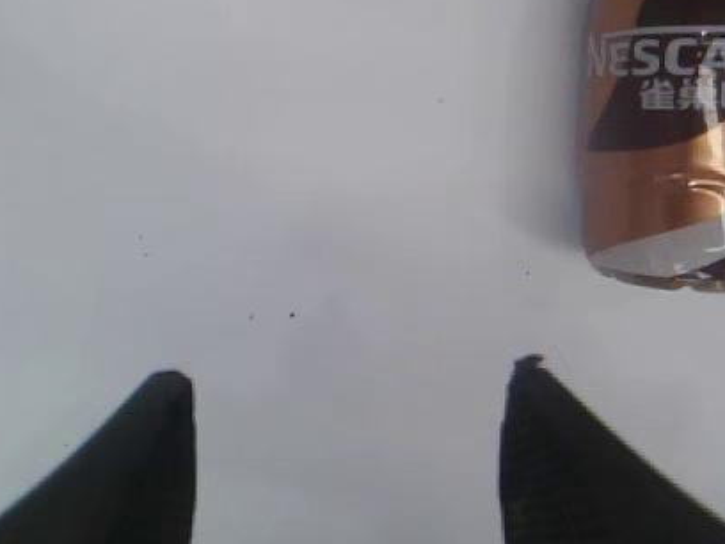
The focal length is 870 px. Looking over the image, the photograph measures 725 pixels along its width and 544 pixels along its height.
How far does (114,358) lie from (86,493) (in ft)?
0.633

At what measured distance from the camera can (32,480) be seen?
279 millimetres

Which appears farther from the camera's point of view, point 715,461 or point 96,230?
point 715,461

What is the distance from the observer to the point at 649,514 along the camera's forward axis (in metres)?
0.085

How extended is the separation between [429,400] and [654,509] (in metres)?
0.207

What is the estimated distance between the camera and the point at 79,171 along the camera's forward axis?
259 millimetres

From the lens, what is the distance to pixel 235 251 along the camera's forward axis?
10.68 inches

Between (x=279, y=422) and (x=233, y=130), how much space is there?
9.5 cm

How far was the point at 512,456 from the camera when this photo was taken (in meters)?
0.114

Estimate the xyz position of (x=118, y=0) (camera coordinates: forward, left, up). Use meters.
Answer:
(0.249, 0.072, 0.079)

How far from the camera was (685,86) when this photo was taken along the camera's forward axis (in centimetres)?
22.5

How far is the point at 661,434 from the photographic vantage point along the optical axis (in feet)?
1.007

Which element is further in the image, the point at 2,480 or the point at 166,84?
the point at 2,480

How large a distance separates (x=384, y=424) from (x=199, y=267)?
0.261ft

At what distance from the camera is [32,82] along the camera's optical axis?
9.88 inches

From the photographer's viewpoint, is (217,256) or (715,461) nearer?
(217,256)

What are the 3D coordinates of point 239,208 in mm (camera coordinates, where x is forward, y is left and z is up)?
(268, 38, 19)

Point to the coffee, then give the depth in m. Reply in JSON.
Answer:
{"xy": [697, 72], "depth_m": 0.223}
